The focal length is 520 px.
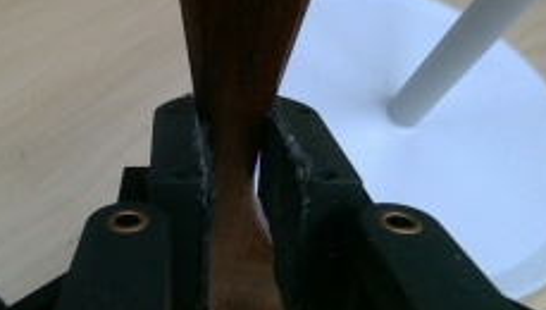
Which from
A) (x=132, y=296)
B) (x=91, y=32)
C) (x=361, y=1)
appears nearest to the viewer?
(x=132, y=296)

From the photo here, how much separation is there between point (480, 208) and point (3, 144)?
0.792 ft

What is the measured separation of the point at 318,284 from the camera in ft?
0.28

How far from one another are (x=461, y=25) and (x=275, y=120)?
0.566 ft

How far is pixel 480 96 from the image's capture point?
32.5cm

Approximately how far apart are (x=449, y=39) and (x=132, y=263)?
218 mm

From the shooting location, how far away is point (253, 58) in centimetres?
8.7

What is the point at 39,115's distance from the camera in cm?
25.0

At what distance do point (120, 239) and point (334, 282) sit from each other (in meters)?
0.04

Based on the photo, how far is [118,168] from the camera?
249mm

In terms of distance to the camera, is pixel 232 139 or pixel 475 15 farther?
pixel 475 15

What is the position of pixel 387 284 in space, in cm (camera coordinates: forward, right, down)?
(6.7, 1.3, 1.5)

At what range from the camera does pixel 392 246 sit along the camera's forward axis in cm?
7.1

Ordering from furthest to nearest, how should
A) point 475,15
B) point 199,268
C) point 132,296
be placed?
point 475,15 → point 199,268 → point 132,296

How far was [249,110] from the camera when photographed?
0.10 m

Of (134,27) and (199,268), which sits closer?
(199,268)

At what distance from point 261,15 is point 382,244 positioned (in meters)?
0.04

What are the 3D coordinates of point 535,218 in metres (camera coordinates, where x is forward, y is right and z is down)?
(0.291, 0.130, 0.031)

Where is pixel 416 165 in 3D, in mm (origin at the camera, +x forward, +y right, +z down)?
(287, 73, 5)

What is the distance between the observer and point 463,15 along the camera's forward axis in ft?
0.78

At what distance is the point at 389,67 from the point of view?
0.32m

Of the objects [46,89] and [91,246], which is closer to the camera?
[91,246]
